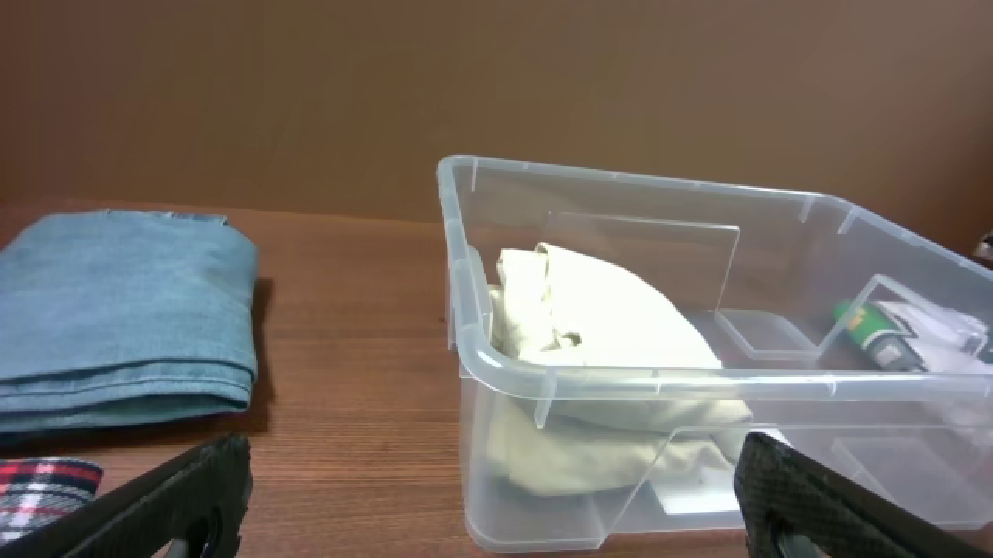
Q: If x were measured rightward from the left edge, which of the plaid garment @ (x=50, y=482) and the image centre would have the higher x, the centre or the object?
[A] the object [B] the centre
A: B
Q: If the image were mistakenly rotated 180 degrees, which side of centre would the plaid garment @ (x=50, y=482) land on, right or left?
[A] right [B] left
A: A
